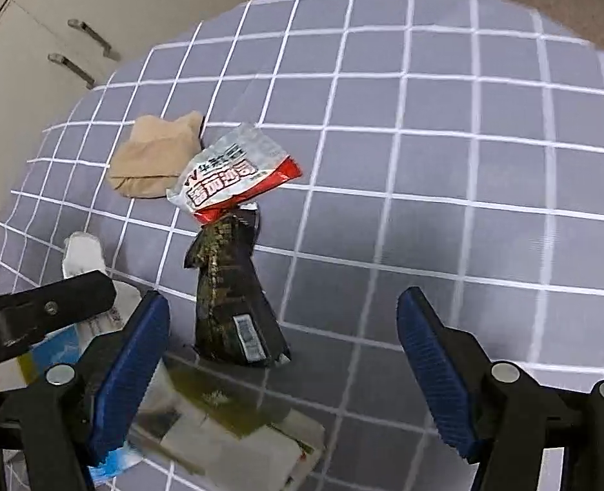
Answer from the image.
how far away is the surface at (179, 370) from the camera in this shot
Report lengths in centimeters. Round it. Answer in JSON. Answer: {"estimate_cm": 19}
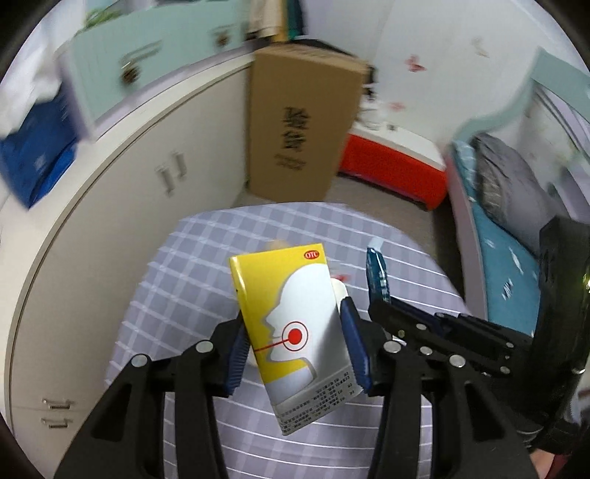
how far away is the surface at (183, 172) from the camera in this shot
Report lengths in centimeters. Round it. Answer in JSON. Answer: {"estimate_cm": 61}
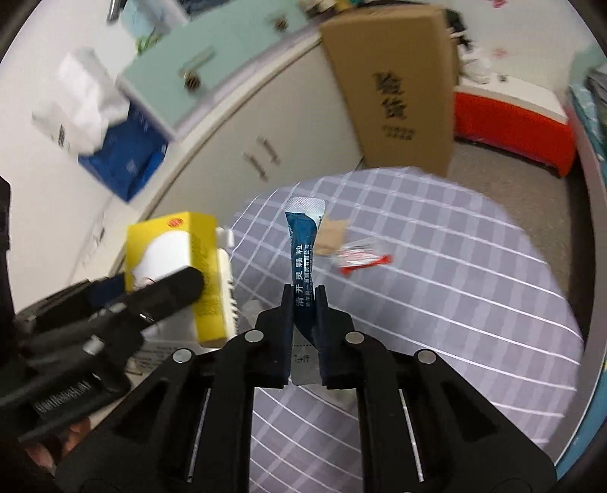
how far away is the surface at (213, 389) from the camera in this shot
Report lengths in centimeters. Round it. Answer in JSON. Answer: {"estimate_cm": 5}
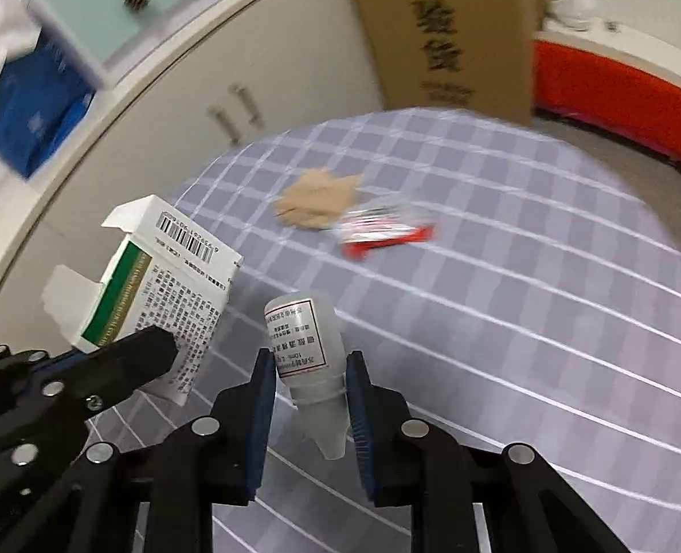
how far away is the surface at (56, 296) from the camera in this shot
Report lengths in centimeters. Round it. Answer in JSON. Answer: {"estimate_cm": 8}
